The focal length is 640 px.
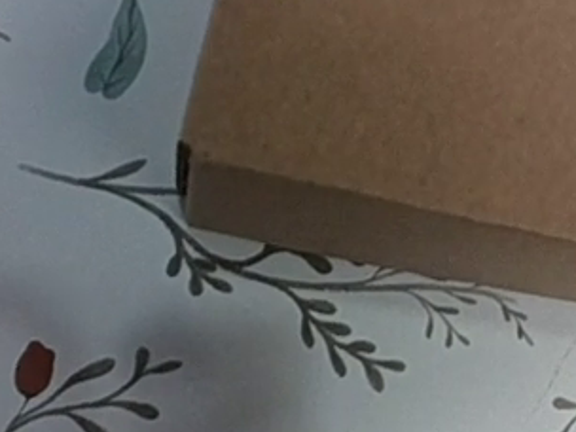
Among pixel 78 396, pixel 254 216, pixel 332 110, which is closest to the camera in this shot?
pixel 332 110

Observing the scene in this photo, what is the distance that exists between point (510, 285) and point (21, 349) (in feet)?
0.32

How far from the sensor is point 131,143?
0.411 ft

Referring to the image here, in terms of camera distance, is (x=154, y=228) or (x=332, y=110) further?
(x=154, y=228)

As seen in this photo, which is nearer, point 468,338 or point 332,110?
point 332,110

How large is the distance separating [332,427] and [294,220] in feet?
0.18

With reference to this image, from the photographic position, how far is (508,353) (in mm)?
134

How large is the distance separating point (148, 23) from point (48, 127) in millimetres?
30

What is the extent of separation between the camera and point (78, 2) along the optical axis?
0.13m

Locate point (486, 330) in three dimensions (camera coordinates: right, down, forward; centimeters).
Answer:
(4.2, 2.5, 13.4)

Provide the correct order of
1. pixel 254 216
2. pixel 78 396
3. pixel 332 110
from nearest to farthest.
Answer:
pixel 332 110, pixel 254 216, pixel 78 396

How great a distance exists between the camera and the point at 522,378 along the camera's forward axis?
0.13m

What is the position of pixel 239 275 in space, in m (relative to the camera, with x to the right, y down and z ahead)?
(-0.009, 0.012, 0.127)

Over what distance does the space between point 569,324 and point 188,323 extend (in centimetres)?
8.4

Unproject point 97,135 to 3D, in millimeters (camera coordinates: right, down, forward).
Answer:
(-38, -16, 124)

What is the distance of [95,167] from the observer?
12.4 cm

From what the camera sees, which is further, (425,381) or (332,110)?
(425,381)

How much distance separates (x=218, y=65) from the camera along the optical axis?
0.07 meters

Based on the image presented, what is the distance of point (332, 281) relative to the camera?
0.13m

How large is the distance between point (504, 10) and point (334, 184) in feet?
0.10

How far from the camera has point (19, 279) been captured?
0.12 m

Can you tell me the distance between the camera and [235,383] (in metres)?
0.12
